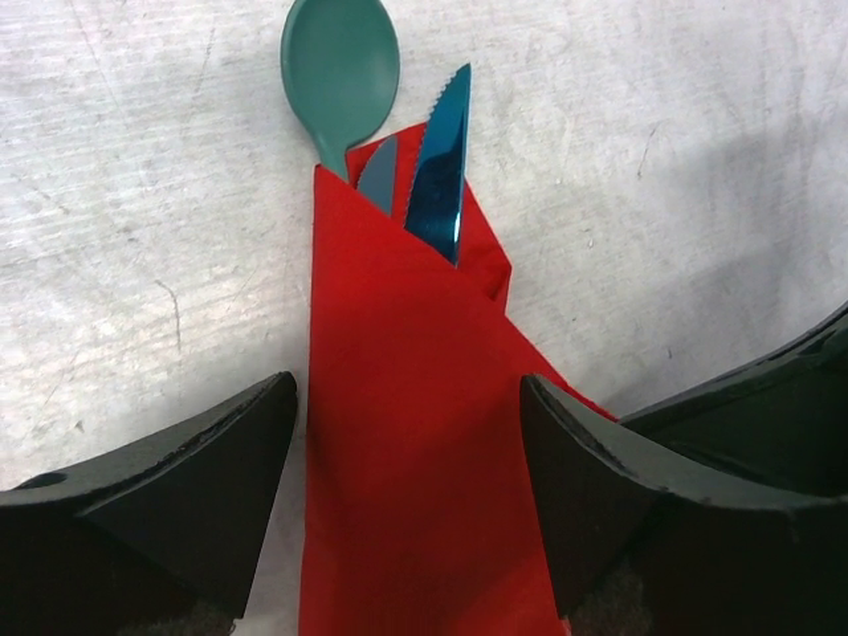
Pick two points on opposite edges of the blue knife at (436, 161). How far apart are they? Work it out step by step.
Physical size ≈ 1.6 cm
Endpoints: (417, 160), (465, 164)
Size in pixels = √((465 − 417)² + (164 − 160)²) = 48 px
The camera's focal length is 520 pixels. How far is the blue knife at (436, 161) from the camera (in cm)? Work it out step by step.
Distance from the camera = focal length × physical size / size in pixels = 520 × 1.6 / 48 = 17.3 cm
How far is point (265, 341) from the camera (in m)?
0.153
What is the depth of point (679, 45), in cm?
20.7
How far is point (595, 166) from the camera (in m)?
0.191
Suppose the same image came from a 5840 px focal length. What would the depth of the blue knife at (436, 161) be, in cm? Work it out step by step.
Distance from the camera = focal length × physical size / size in pixels = 5840 × 1.6 / 48 = 194.7 cm
